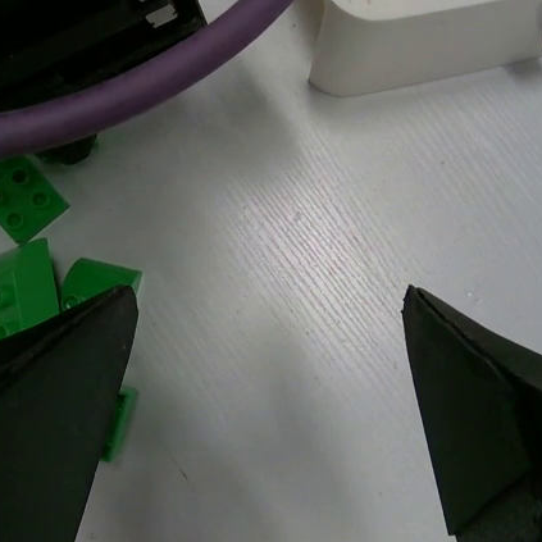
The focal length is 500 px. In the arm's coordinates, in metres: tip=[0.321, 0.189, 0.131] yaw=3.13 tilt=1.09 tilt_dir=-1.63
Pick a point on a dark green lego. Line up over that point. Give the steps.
Dark green lego: pixel (12, 190)
Where the gripper would land: (256, 319)
Gap right in the picture ~ -0.126 m
Gap up in the picture ~ 0.064 m
Picture right, in the arm's axes = (cos(yaw), sin(yaw)) = (cos(3.13), sin(3.13)) = (-1.000, 0.012)
Picture up, in the arm's axes = (-sin(yaw), cos(yaw)) = (-0.012, -1.000)
Move = gap right * picture right + gap up * picture up = -0.126 * (-1.000, 0.012) + 0.064 * (-0.012, -1.000) = (0.125, -0.066) m
Goal = tip + move = (0.321, 0.189) + (0.125, -0.066) = (0.446, 0.123) m
Distance to move = sqrt(0.125**2 + (-0.066)**2) = 0.141 m
Lined up before moving (within 0.02 m)? 0.141 >= 0.02, so no
